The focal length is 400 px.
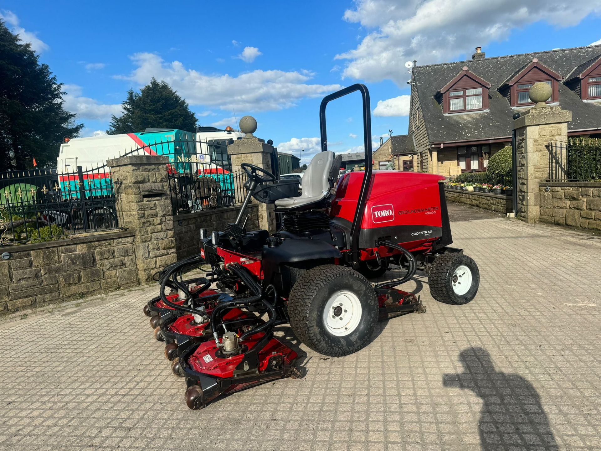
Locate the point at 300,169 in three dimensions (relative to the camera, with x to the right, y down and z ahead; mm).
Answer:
(15, -5248, 37375)

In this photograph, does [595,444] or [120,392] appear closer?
[595,444]

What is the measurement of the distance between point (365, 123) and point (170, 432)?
9.87ft

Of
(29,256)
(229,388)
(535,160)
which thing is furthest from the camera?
(535,160)

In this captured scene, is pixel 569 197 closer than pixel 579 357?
No

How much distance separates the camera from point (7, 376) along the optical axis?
3.60 m

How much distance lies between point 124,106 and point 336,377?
52.7 meters

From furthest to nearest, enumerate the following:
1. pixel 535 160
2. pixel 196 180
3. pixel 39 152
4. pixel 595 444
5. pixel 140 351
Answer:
pixel 39 152 > pixel 535 160 > pixel 196 180 > pixel 140 351 > pixel 595 444

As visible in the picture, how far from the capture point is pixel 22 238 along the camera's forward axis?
5.78 metres

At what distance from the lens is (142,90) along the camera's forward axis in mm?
48062

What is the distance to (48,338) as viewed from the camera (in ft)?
14.7

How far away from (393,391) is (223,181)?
22.7 feet

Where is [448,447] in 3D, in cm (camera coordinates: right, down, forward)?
(84, 125, 226)

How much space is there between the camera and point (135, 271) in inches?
246

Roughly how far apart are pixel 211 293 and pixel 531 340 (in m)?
3.07

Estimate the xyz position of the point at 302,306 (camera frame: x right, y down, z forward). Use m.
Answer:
(0.02, 0.65, 3.19)

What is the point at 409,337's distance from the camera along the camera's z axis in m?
3.77

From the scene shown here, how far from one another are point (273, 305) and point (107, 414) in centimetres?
144

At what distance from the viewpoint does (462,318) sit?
13.6ft

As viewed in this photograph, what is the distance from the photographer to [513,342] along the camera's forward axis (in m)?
3.50

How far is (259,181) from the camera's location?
420 centimetres

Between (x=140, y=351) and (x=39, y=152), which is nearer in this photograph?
(x=140, y=351)

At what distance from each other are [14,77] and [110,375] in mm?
30333
